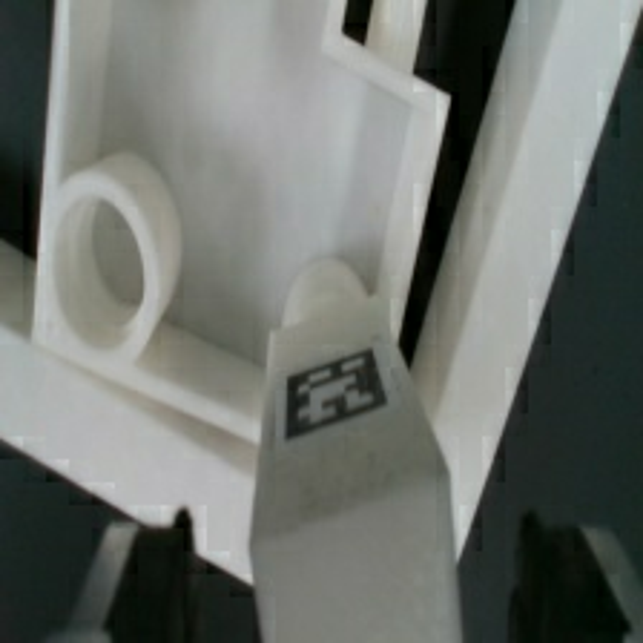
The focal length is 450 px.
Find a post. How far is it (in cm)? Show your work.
Position in the image: (345, 432)
Opposite edges: (260, 463), (438, 449)
Span in pixels = √((438 − 260)² + (463 − 449)²) = 179 px
Physical span ≈ 3.1 cm
Distance = focal length × physical span / span in pixels = 450 × 3.1 / 179 = 7.8 cm
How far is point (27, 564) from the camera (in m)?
0.17
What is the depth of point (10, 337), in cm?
13.0
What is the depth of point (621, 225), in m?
0.16
